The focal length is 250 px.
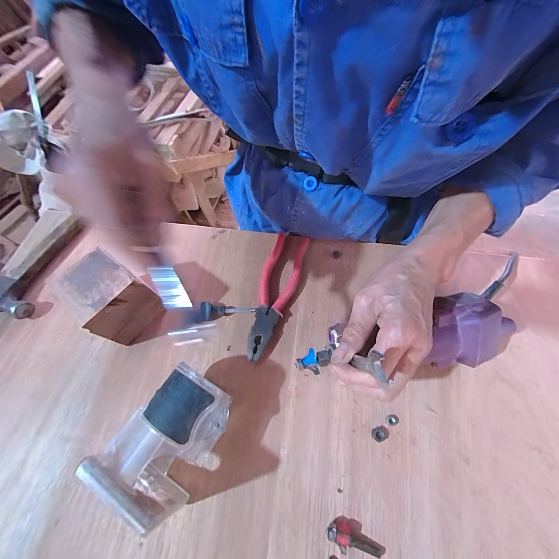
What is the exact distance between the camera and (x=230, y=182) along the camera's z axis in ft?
1.53

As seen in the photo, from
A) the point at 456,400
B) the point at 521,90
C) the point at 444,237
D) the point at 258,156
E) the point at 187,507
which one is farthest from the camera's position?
the point at 258,156

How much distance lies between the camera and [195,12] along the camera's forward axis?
16.1 cm

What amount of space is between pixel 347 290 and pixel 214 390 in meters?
0.21

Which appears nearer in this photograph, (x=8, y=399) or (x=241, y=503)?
(x=241, y=503)

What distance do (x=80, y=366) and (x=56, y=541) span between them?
0.17 m

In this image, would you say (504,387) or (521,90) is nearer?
(521,90)

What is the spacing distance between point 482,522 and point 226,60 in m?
0.46

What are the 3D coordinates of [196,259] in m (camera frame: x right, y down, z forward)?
(-0.129, -0.031, 0.384)

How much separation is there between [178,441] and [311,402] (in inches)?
5.70

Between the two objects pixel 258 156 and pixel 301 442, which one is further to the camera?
pixel 258 156

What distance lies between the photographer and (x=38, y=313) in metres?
0.35

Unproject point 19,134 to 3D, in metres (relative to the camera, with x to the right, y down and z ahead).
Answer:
(-1.142, -0.638, 1.088)

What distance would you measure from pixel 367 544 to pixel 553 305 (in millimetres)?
359

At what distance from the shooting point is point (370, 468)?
25.9 cm

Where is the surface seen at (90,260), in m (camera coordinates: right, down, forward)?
(-0.223, -0.023, 0.291)

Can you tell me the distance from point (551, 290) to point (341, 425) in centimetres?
33.3

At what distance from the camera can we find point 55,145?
1.12m

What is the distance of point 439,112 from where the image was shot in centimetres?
14.3

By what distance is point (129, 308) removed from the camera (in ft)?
0.96

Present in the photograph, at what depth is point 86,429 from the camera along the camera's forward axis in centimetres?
28.6

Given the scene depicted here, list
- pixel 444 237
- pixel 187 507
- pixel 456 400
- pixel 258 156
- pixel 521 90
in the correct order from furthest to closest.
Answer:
pixel 258 156, pixel 456 400, pixel 187 507, pixel 444 237, pixel 521 90

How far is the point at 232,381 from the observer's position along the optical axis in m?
0.30
